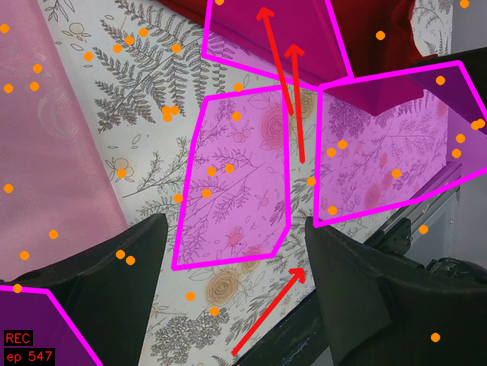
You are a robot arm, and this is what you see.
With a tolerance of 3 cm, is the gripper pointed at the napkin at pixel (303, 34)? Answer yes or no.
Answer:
No.
